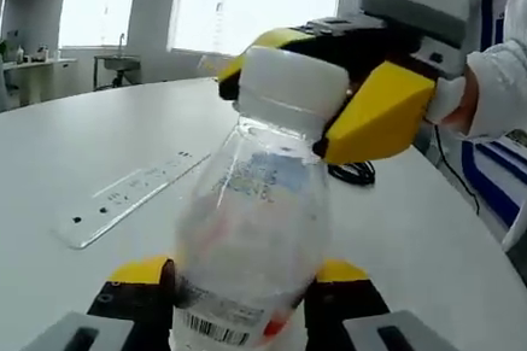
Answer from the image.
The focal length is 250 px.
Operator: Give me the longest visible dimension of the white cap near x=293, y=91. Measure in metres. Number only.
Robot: 0.030
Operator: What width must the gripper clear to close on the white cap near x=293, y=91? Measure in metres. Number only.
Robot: 0.020
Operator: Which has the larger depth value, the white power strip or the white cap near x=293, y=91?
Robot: white power strip
